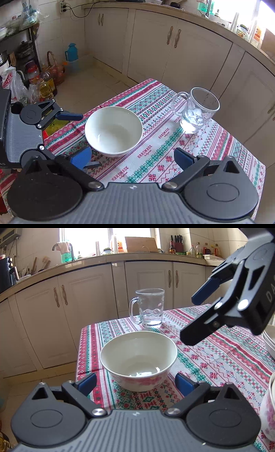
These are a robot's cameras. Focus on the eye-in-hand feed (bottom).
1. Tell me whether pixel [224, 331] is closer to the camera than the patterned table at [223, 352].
no
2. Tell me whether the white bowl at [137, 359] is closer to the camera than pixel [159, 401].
no
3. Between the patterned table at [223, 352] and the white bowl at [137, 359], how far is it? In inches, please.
around 7.3 in
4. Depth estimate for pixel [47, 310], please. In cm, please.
around 71.3 cm
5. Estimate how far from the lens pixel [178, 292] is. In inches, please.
around 37.9 in
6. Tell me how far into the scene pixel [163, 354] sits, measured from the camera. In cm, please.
around 20.2 cm
